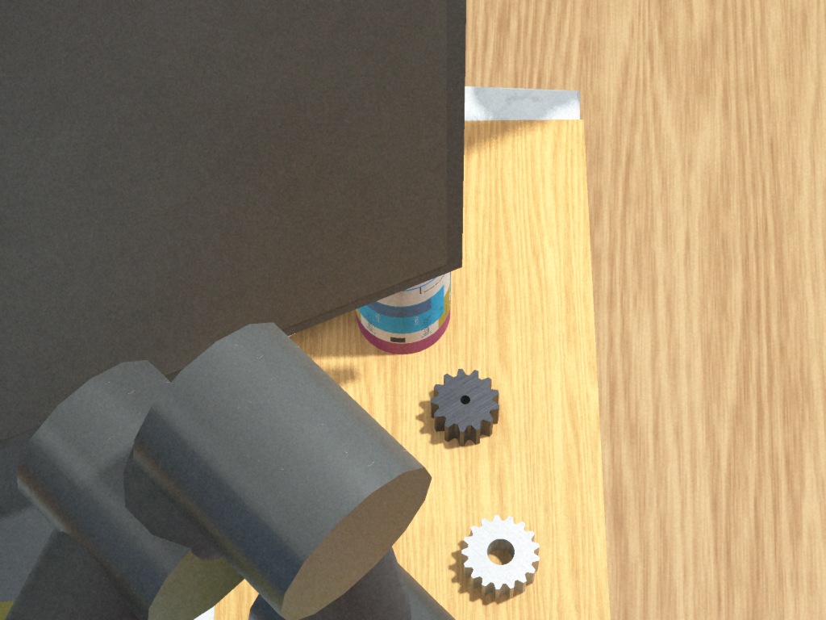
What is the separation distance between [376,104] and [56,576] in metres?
0.25

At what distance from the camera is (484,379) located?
3.438 feet

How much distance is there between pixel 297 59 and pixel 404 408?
0.37 meters

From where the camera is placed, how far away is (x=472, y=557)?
100.5cm

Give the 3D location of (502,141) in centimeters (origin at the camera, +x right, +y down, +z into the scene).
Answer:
(5.5, -10.4, 114.3)

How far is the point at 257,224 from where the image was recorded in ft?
2.73

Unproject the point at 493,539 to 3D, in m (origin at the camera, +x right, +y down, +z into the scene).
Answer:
(0.044, 0.125, 1.009)

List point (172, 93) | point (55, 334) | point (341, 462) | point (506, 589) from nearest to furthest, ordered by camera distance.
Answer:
point (341, 462) → point (172, 93) → point (55, 334) → point (506, 589)

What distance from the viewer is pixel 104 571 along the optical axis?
0.65 meters

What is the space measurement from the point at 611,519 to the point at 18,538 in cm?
76.1

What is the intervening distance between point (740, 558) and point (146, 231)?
97.9 centimetres

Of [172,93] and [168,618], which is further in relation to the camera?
[172,93]

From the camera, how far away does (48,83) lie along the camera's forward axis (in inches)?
26.87

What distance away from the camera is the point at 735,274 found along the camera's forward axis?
177.8cm

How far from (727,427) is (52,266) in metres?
1.03

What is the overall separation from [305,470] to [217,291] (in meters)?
0.30

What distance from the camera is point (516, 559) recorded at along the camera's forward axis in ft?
3.29

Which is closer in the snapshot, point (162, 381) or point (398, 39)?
point (162, 381)

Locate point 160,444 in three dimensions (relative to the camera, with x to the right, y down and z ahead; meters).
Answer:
(-0.081, 0.043, 0.596)

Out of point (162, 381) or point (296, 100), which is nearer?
point (162, 381)

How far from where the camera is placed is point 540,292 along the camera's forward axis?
3.596 feet

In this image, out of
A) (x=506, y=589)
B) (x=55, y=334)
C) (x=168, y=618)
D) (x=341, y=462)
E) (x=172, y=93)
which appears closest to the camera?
(x=341, y=462)

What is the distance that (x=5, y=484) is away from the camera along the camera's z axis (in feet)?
3.40
